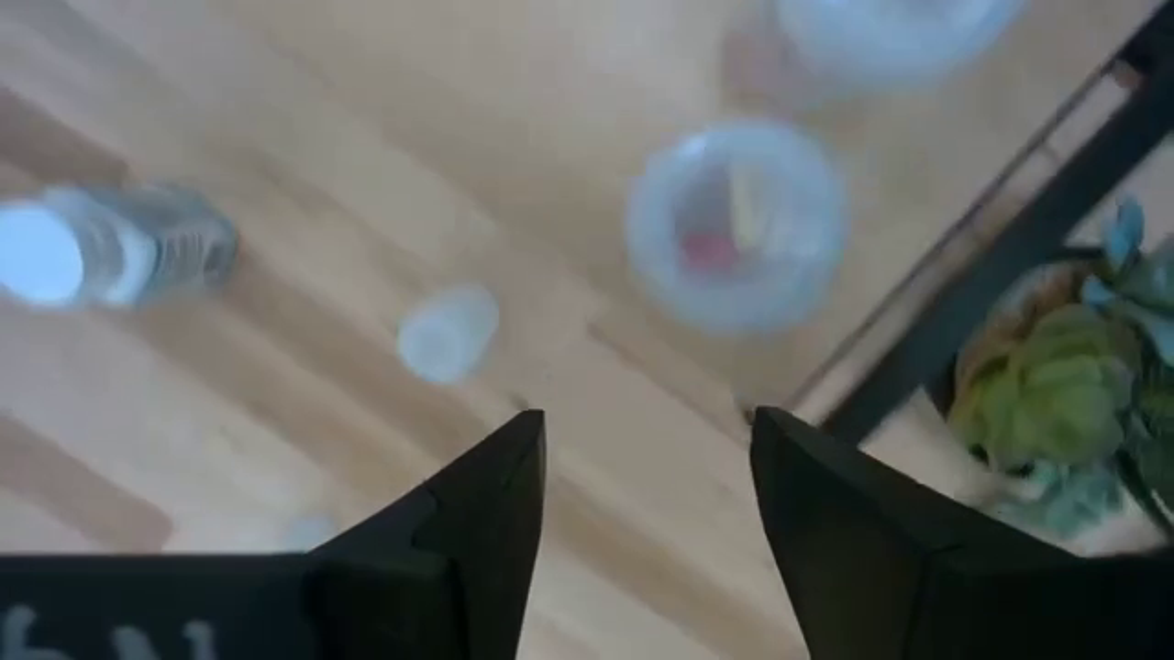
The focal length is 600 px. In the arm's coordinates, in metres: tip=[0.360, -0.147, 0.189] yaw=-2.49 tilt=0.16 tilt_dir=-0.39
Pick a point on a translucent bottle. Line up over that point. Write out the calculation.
Translucent bottle: pixel (736, 208)
Spot straight below the gripper: (646, 284)
Offset right in the image ~ 0.043 m
Offset up in the image ~ 0.038 m
Image right, in the arm's axes = (cos(yaw), sin(yaw)) = (cos(-2.49), sin(-2.49)) = (-0.795, -0.606)
Image up, in the arm's axes = (-sin(yaw), cos(yaw)) = (0.606, -0.795)
Move = offset right * image right + offset up * image up = 0.043 * (-0.795, -0.606) + 0.038 * (0.606, -0.795) = (-0.011, -0.056) m
Target = tip + move = (0.360, -0.147) + (-0.011, -0.056) = (0.349, -0.203) m
Distance to move = sqrt((-0.011)**2 + (-0.056)**2) = 0.057 m
Lined up already (within 0.02 m)? 0.057 >= 0.02, so no
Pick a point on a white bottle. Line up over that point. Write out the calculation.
White bottle: pixel (116, 248)
Spot straight below the gripper: (646, 284)
Offset right in the image ~ -0.211 m
Offset up in the image ~ 0.022 m
Image right, in the arm's axes = (cos(yaw), sin(yaw)) = (cos(-2.49), sin(-2.49)) = (-0.795, -0.606)
Image up, in the arm's axes = (-sin(yaw), cos(yaw)) = (0.606, -0.795)
Move = offset right * image right + offset up * image up = -0.211 * (-0.795, -0.606) + 0.022 * (0.606, -0.795) = (0.181, 0.110) m
Target = tip + move = (0.360, -0.147) + (0.181, 0.110) = (0.541, -0.037) m
Distance to move = sqrt(0.181**2 + 0.110**2) = 0.212 m
Lined up already (within 0.02 m)? 0.212 >= 0.02, so no
